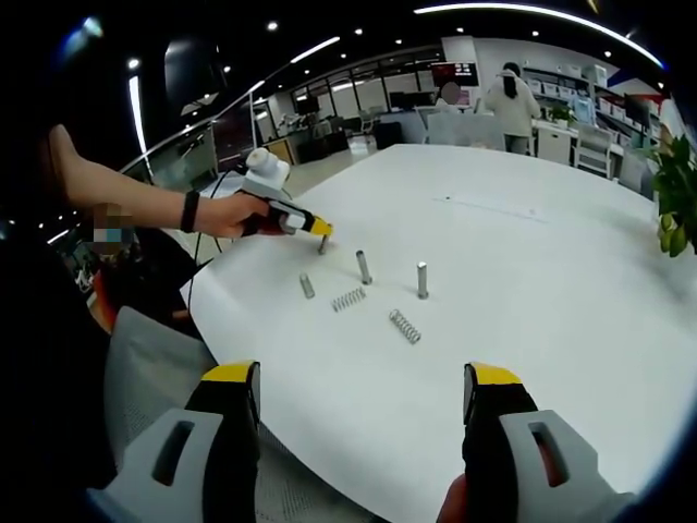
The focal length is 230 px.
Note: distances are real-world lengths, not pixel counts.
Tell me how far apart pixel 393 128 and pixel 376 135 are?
1.329ft

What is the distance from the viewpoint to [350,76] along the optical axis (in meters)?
4.39

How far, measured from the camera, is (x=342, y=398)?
0.748 ft

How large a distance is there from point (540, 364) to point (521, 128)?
96.47 inches

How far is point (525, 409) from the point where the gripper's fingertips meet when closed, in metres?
0.09

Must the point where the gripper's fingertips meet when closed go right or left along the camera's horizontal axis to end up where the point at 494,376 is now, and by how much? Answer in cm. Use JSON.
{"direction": "right", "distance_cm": 6.0}

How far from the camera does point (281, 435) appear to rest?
199mm

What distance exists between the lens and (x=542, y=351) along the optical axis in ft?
0.65

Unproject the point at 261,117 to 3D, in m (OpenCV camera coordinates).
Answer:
(-2.478, -3.866, 4.706)

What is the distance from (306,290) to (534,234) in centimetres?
44.4

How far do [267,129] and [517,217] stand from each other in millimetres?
6289

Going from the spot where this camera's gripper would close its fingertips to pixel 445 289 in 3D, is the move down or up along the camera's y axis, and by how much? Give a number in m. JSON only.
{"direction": "up", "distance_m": 0.028}

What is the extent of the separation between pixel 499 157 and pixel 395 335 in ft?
2.87

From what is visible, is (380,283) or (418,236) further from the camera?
(418,236)

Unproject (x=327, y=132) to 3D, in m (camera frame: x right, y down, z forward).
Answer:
(-0.712, -3.164, 4.781)

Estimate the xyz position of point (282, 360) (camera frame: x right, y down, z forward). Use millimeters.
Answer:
(-101, 127, 282)

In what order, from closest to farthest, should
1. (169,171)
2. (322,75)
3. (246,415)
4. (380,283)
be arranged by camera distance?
(246,415)
(380,283)
(169,171)
(322,75)

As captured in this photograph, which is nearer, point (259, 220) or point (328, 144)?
point (259, 220)

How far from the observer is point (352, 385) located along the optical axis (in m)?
0.24

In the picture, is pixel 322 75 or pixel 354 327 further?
pixel 322 75

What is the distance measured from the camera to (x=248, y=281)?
0.44m

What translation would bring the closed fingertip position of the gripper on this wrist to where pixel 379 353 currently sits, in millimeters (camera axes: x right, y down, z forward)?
(23, 44, 138)

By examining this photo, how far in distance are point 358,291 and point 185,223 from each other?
11.34 inches

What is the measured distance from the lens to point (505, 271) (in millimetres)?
308

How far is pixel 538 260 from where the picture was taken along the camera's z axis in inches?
11.95

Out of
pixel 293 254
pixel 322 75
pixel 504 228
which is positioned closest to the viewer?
pixel 504 228

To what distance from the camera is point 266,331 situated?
32.6 centimetres
